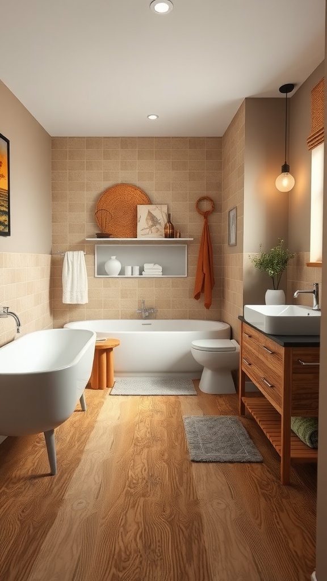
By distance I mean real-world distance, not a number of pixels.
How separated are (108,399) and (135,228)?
2.14 meters

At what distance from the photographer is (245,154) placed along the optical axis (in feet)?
13.3

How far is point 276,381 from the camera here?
2.59 metres

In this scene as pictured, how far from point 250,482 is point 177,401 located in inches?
60.6

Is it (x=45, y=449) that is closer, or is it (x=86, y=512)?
(x=86, y=512)

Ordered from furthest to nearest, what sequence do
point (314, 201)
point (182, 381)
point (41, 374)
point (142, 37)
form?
point (182, 381)
point (314, 201)
point (142, 37)
point (41, 374)

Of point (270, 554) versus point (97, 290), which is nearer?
point (270, 554)

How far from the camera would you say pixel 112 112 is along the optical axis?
14.4ft

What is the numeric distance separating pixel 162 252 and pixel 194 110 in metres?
1.71

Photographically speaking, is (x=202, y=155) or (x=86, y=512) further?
(x=202, y=155)

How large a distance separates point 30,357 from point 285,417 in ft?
6.88

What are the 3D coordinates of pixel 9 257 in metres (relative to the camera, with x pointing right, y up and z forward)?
(-1.25, 0.27, 3.69)

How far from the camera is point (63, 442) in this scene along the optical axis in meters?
3.13

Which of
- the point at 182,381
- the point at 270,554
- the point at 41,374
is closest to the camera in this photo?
the point at 270,554

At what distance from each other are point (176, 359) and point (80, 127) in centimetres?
270

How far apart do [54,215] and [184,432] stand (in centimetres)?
316

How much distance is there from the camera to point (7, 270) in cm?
362

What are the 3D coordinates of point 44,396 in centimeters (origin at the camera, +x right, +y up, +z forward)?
(-64, -57, 243)

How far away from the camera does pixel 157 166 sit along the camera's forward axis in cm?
534

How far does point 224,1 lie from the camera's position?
8.36 ft

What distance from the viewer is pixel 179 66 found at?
336 cm

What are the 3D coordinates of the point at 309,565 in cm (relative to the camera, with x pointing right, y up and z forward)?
(59, -112, 184)

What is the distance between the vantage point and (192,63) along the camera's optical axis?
3.31 meters
